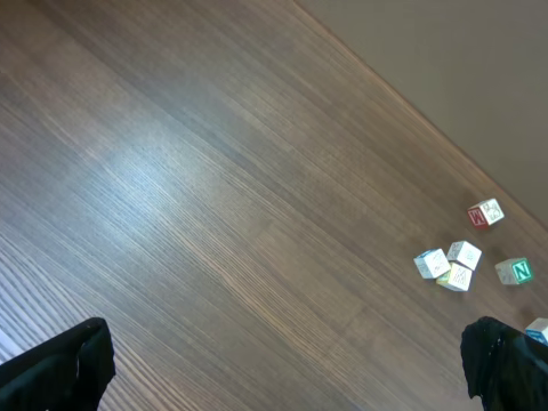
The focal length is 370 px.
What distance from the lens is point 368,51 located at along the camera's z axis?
21.81 inches

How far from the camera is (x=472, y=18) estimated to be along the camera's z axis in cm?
42.3

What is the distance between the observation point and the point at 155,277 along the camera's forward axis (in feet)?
1.484

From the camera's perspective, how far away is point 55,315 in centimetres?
42.8

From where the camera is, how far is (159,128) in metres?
0.495

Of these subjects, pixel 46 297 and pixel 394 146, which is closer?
pixel 46 297

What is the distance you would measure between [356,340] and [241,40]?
449 mm

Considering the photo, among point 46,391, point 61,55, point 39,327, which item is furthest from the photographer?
point 61,55

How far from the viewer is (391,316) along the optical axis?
19.06 inches

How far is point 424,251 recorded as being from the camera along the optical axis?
51.2cm

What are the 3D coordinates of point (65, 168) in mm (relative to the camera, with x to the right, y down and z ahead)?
(-254, -45, 466)

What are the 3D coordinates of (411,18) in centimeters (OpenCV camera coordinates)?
(18.1, -24.5, 47.4)

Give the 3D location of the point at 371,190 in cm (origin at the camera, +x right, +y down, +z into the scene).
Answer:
(14.0, -2.2, 52.2)

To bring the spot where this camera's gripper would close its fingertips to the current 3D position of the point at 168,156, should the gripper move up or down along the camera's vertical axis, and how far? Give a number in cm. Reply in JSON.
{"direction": "up", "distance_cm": 9.7}

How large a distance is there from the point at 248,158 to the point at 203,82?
124mm

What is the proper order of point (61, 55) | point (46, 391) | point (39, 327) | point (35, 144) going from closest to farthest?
point (46, 391) < point (39, 327) < point (35, 144) < point (61, 55)

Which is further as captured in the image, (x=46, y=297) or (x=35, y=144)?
(x=35, y=144)

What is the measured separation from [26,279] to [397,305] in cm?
45.3

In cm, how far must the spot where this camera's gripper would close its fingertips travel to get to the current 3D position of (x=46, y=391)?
5.3

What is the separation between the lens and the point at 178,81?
0.514m

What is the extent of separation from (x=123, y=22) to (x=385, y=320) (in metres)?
0.540

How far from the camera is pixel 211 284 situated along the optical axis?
460 millimetres

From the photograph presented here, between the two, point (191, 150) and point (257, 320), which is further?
point (191, 150)

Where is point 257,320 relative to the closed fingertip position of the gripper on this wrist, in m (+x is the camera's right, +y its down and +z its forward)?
(-0.024, 0.107, 0.363)

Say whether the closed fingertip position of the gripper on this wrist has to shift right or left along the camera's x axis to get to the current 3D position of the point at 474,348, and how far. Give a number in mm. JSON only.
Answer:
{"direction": "right", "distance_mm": 47}

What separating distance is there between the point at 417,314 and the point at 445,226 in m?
0.135

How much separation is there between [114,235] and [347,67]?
0.406 metres
